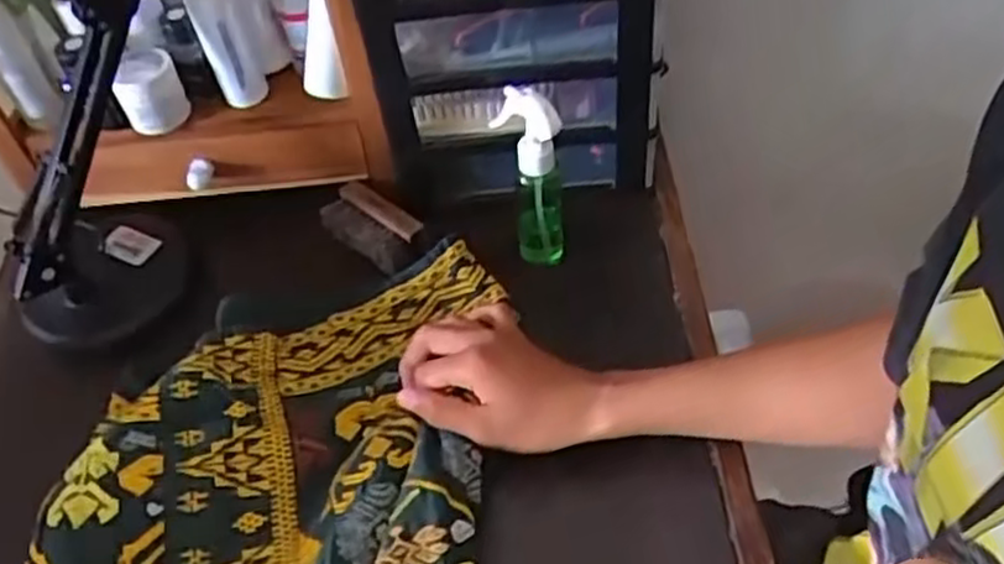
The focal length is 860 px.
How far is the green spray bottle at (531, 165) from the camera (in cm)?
67.0
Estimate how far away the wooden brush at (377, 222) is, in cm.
72.8
